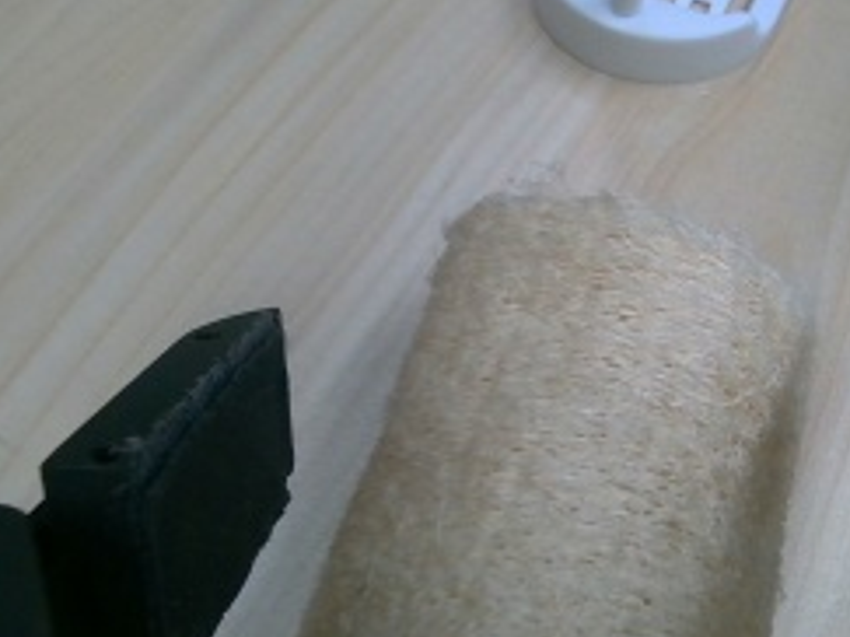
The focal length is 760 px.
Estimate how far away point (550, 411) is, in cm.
9.5
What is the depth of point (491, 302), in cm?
10.5
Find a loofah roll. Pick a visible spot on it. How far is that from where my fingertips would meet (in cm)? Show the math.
Where the fingertips would meet: at (579, 355), depth ≈ 11.4 cm
Loofah roll: at (547, 586), depth ≈ 8.6 cm
Forward = object depth - fingertip depth = 8.6 - 11.4 = -2.8 cm
Right of the fingertips ≈ -0.6 cm
Down from the fingertips ≈ 2.4 cm
Straight-line distance = sqrt(forward^2 + right^2 + down^2) = sqrt((-2.8)^2 + (-0.6)^2 + 2.4^2) = 3.7 cm
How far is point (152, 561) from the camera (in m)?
0.06
